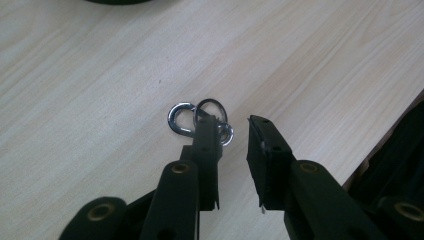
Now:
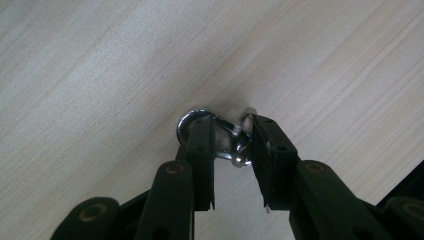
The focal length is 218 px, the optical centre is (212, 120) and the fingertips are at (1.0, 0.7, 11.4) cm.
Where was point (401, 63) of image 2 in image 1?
[339, 68]
